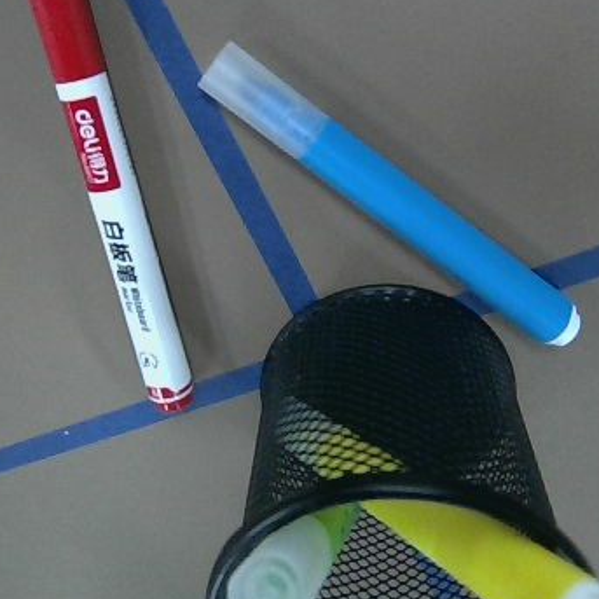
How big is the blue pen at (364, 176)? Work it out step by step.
Physical span ≈ 13.2 cm
Edge pixels: (211, 62), (574, 334)
Span in pixels = sqrt((574 - 211)^2 + (334 - 62)^2) = 454 px
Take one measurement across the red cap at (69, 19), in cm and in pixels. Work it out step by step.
Physical span ≈ 1.5 cm
Edge pixels: (39, 29), (91, 13)
Span in pixels = sqrt((91 - 39)^2 + (29 - 13)^2) = 54 px
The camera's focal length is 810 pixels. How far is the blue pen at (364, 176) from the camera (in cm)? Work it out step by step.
Distance = focal length * physical span / span in pixels = 810 * 13.2 / 454 = 23.6 cm
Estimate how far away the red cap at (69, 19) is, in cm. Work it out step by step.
Distance = focal length * physical span / span in pixels = 810 * 1.5 / 54 = 22.5 cm
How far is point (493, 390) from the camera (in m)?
0.220
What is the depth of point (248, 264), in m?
0.256
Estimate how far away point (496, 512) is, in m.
0.165
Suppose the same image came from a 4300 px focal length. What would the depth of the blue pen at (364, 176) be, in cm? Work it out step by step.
Distance = focal length * physical span / span in pixels = 4300 * 13.2 / 454 = 125.0 cm
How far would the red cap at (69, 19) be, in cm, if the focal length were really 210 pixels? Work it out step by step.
Distance = focal length * physical span / span in pixels = 210 * 1.5 / 54 = 5.8 cm
